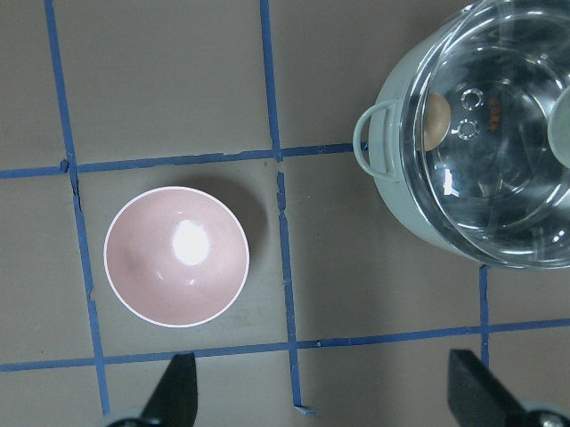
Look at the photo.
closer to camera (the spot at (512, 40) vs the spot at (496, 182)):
The spot at (512, 40)
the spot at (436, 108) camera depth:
0.406 m
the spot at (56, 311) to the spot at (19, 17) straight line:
0.341 m
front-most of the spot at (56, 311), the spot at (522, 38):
The spot at (522, 38)
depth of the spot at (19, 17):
0.457 m
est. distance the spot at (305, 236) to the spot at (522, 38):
0.296 m
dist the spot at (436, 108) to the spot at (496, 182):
0.114 m
